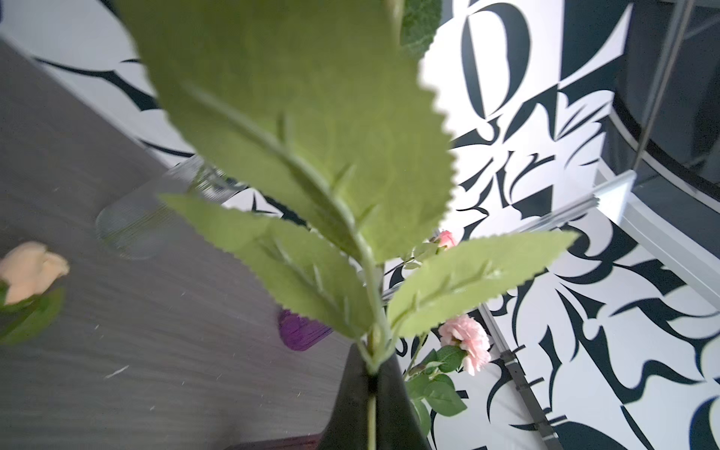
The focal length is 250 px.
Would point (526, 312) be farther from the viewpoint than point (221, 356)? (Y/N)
Y
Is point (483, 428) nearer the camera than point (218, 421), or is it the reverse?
point (218, 421)
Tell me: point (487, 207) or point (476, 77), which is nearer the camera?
point (476, 77)
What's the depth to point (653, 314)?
about 65.8cm
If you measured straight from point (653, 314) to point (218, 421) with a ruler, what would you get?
about 101.5cm
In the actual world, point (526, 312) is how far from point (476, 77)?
about 67.1cm
